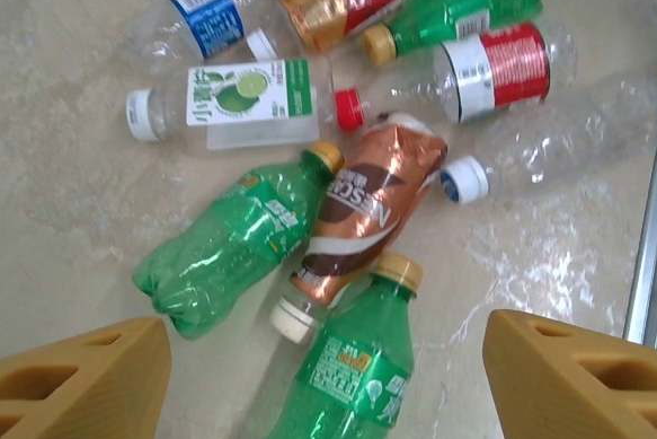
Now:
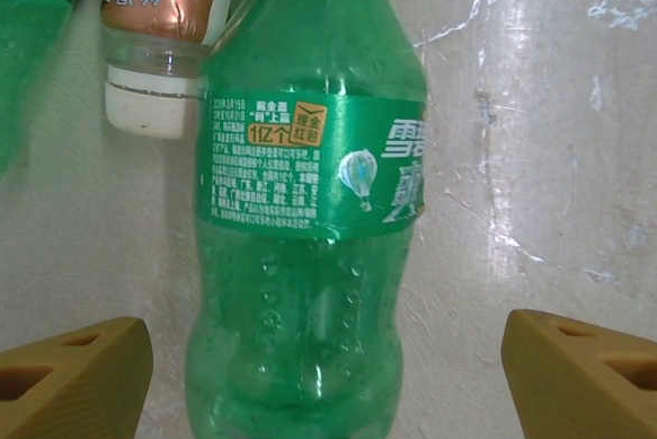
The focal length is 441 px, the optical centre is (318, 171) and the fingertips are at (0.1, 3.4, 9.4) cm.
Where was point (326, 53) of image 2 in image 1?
[377, 336]
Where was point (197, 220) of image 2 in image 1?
[297, 383]
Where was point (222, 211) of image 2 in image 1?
[314, 382]
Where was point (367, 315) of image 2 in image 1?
out of view
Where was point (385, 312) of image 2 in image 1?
out of view
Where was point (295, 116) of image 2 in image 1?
[359, 357]
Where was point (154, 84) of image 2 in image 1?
[298, 314]
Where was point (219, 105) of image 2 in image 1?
[330, 339]
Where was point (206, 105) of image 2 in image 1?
[323, 336]
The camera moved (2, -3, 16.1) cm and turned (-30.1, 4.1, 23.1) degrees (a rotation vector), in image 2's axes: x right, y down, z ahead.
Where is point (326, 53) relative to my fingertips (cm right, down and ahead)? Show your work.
Match in image 1: (377, 336)
Lens distortion: small
With the camera's turn undone = (377, 336) rotated by (30.1, -4.1, -23.1) degrees = (355, 74)
Parallax in x = 355 - 326 = 29 px
Pixels from centre = 355 - 318 = 37 px
Depth = (focal length · move right - pixels from centre · move ahead) / parallax = (441 · 2 - 37 · 16.1) / 29 = (882 - 595.7) / 29 = 286.3 / 29 = 9.9 cm
Right of the camera = (x - centre x) · depth / focal length = (326 - 318) · 9.9 / 441 = 0.2 cm
Down from the camera = (y - centre y) · depth / focal length = (53 - 171) · 9.9 / 441 = -2.6 cm
Offset = (right, down, depth) - fingertips = (0.2, -2.6, 9.9) - (0.1, 3.4, 9.4) = (0.1, -6.0, 0.5) cm
Between the fingers? no
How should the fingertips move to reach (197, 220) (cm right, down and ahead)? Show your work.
Match in image 1: (297, 383)
Lens distortion: small
With the camera's turn undone = (297, 383) rotated by (30.1, -4.1, -23.1) degrees = (302, 141)
Parallax in x = 302 - 197 = 105 px
Pixels from centre = 302 - 318 = -16 px
Depth = (focal length · move right - pixels from centre · move ahead) / parallax = (441 · 2 - (-16) · 16.1) / 105 = (882 - (-257.6)) / 105 = 1139.6 / 105 = 10.9 cm
Right of the camera = (x - centre x) · depth / focal length = (197 - 318) · 10.9 / 441 = -3.0 cm
Down from the camera = (y - centre y) · depth / focal length = (220 - 171) · 10.9 / 441 = 1.2 cm
Offset = (right, down, depth) - fingertips = (-3.0, 1.2, 10.9) - (0.1, 3.4, 9.4) = (-3.1, -2.2, 1.5) cm
Between the fingers? no
